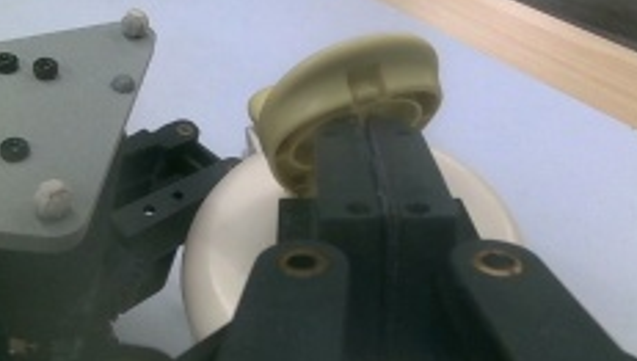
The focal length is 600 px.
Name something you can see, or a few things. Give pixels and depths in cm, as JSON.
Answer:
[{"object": "yellow flip lid", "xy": [351, 106], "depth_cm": 10.0}]

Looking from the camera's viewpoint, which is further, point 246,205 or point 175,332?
point 175,332

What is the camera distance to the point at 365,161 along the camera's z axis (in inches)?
3.55

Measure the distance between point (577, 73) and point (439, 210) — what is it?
1.162 ft

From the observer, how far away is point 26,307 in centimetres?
11.5

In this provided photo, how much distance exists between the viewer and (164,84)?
1.155ft

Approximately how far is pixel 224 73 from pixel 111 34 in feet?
0.78

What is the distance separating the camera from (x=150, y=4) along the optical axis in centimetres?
41.2

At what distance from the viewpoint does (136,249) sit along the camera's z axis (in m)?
0.16

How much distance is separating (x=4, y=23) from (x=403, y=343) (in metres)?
0.41

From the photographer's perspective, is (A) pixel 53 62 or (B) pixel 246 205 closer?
(A) pixel 53 62

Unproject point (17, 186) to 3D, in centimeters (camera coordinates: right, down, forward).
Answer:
(-4.5, 0.1, 9.0)

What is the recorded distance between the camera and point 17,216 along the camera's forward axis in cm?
8.3

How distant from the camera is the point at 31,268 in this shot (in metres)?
0.11

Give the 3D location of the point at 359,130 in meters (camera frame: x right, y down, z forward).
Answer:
(0.007, -0.008, 0.099)

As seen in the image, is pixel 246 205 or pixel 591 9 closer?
pixel 246 205

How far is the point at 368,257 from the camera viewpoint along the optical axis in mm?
79

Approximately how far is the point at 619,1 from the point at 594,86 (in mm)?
1413
